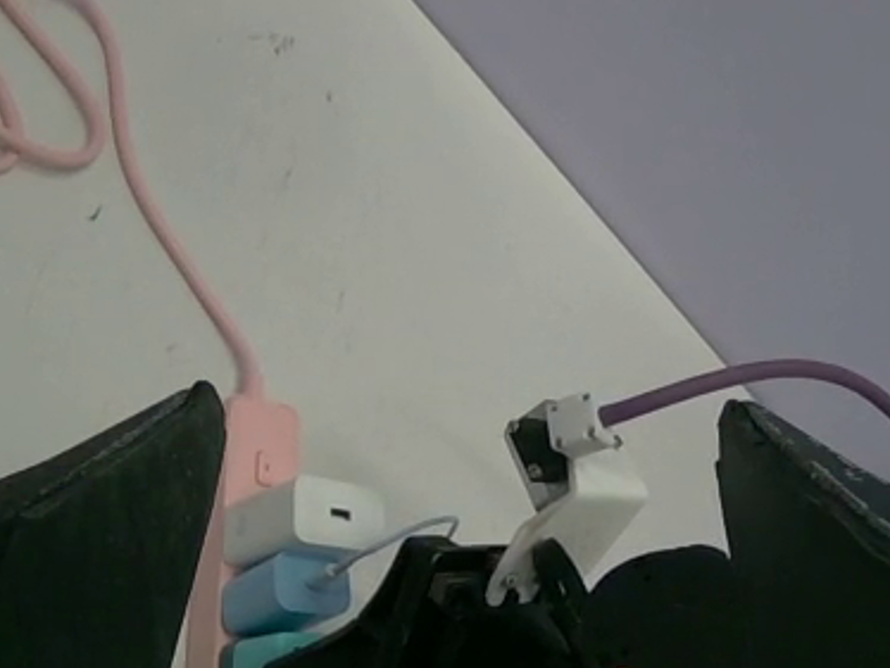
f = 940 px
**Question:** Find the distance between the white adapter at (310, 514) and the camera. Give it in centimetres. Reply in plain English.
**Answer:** In this image, the depth of the white adapter at (310, 514) is roughly 42.4cm.

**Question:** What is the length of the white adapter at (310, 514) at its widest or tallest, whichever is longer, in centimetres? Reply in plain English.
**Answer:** End to end, the white adapter at (310, 514) spans about 7.7cm.

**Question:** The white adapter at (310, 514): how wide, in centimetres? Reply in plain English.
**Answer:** The width across the white adapter at (310, 514) works out to 3.3cm.

